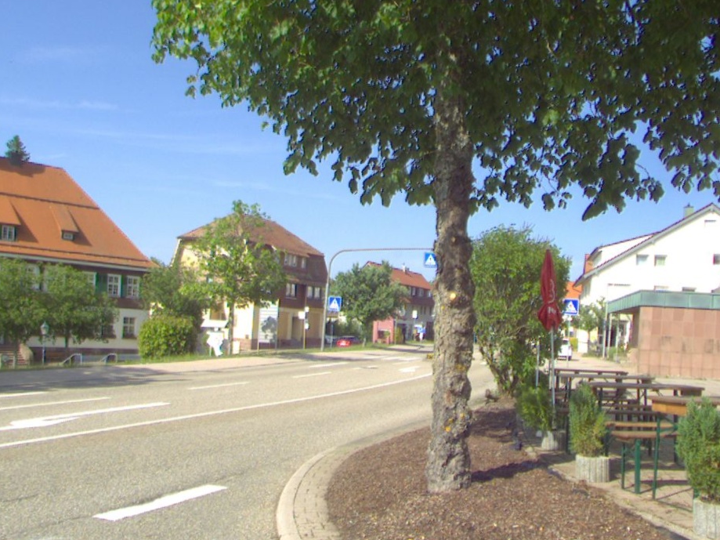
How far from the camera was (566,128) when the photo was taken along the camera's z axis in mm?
6078

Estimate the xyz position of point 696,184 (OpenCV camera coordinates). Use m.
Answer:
(3.56, -0.85, 8.32)

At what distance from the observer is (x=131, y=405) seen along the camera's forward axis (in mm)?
14103

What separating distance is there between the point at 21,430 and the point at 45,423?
43.4 inches

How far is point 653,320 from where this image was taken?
32416 millimetres

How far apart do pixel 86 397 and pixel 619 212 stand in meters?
11.5

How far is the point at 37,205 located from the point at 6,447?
62.5m

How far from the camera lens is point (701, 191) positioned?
8.04 m

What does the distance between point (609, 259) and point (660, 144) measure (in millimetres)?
63159

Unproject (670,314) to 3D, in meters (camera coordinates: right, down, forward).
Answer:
(12.87, 1.82, 32.31)

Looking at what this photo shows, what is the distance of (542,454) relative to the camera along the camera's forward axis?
822 centimetres

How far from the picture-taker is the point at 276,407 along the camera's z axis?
14.8m

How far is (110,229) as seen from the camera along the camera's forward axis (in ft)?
231

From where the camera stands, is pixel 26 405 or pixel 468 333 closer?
pixel 468 333

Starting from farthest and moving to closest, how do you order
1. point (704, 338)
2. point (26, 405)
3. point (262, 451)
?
1. point (704, 338)
2. point (26, 405)
3. point (262, 451)

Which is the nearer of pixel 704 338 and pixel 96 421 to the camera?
pixel 96 421

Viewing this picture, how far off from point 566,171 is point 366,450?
13.6ft

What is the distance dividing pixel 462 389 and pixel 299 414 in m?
7.95

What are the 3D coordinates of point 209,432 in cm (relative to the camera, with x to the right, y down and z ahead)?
(-224, 232, 1125)

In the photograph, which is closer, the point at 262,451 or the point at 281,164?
the point at 281,164

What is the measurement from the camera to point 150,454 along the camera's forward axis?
9.21 metres

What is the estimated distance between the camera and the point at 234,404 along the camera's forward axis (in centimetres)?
1514

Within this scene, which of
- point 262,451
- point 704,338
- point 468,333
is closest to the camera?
point 468,333
